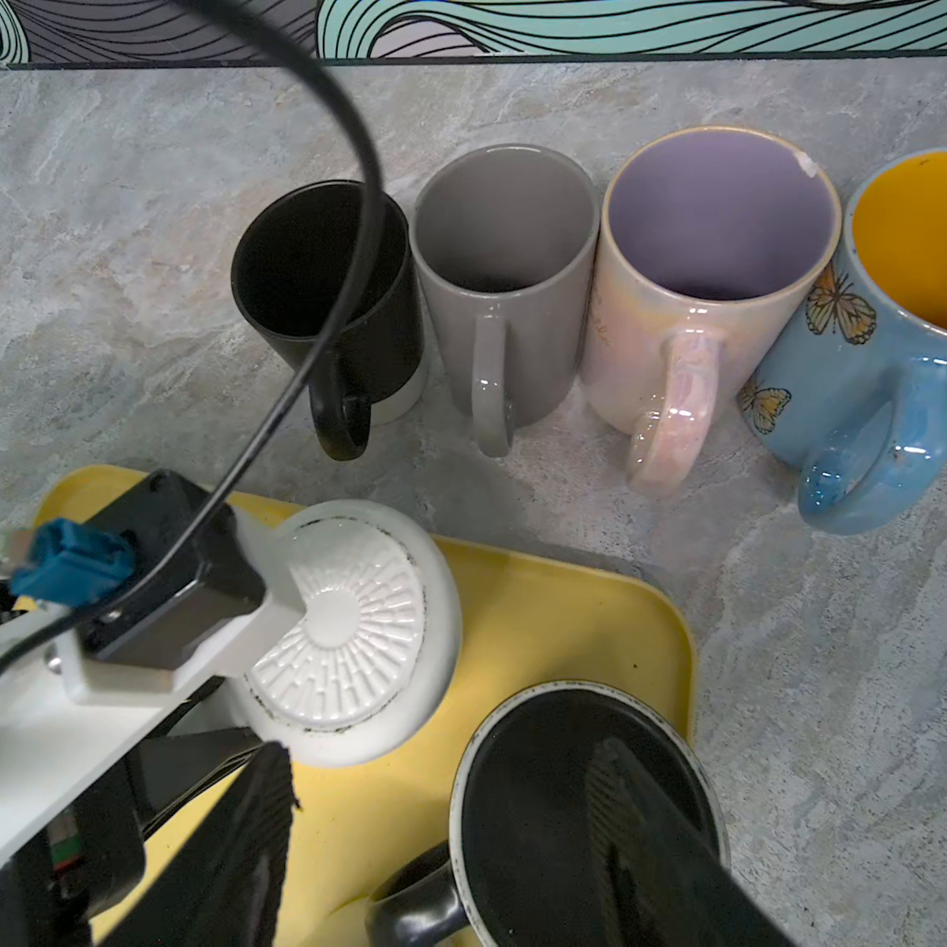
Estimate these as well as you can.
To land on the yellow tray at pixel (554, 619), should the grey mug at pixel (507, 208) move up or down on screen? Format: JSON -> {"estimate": "down"}
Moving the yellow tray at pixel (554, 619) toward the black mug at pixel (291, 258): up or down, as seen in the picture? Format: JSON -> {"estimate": "up"}
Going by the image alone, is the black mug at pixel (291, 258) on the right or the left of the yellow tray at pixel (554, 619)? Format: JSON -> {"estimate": "left"}
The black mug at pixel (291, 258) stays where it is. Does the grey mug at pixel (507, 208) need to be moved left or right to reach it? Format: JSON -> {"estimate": "left"}
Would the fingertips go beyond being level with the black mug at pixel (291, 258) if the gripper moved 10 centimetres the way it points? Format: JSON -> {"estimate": false}
